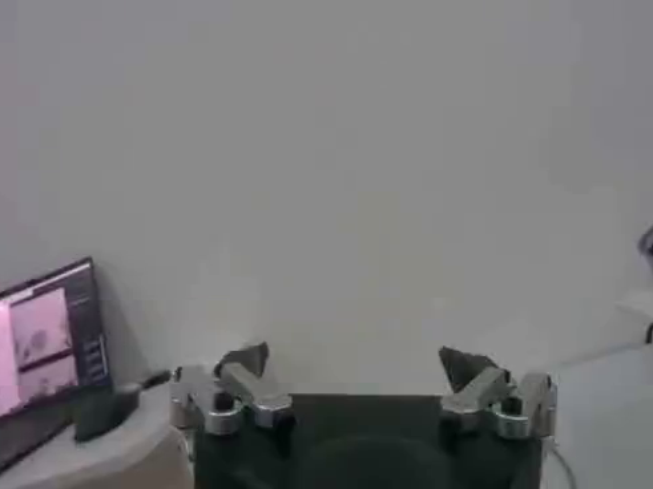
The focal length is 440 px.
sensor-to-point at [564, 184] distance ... 651 mm
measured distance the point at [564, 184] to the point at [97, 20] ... 830 mm
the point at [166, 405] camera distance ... 561 mm
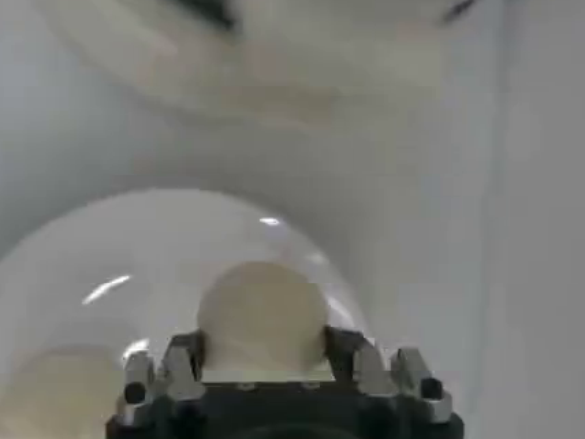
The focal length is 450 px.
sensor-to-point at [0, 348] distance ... 255 mm
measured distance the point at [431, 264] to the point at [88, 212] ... 301 mm
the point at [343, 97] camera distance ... 388 mm
